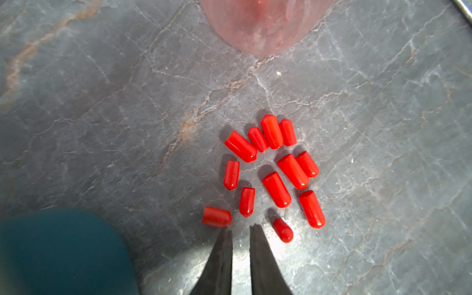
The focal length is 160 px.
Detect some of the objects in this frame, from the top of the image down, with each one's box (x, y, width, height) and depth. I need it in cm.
translucent pink container: [201, 0, 133, 56], 12.1 cm
red rubber cap: [261, 114, 23, 35], 11.3 cm
red rubber cap: [279, 118, 18, 28], 11.6 cm
red rubber cap: [248, 127, 21, 26], 11.3 cm
red rubber cap: [224, 131, 33, 31], 11.1 cm
red rubber cap: [296, 151, 23, 26], 11.5 cm
red rubber cap: [277, 154, 32, 35], 11.3 cm
red rubber cap: [224, 160, 16, 30], 11.0 cm
red rubber cap: [262, 172, 29, 36], 11.2 cm
red rubber cap: [239, 187, 16, 31], 11.1 cm
red rubber cap: [299, 191, 27, 37], 11.3 cm
red rubber cap: [202, 206, 30, 22], 11.1 cm
red rubber cap: [273, 218, 21, 25], 10.6 cm

